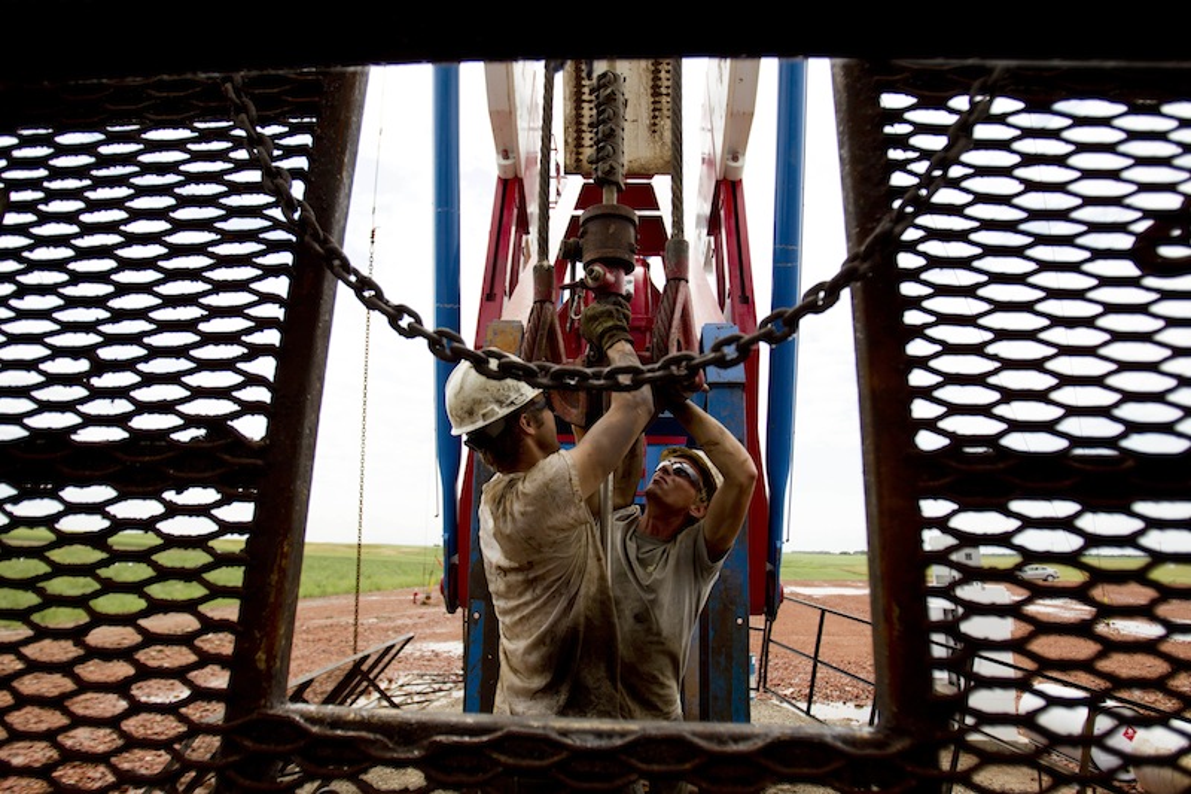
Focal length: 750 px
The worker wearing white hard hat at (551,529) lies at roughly 2054mm from the camera.
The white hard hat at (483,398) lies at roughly 2151mm from the camera.
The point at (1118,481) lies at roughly 1565mm from the camera.
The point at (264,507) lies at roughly 1666mm from the camera.
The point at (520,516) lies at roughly 2062mm from the camera.
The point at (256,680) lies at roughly 1570mm from the camera.
